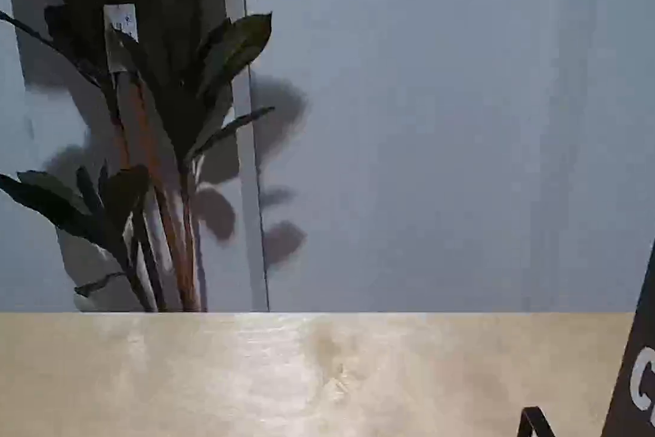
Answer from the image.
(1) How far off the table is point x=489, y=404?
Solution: 0.0 cm
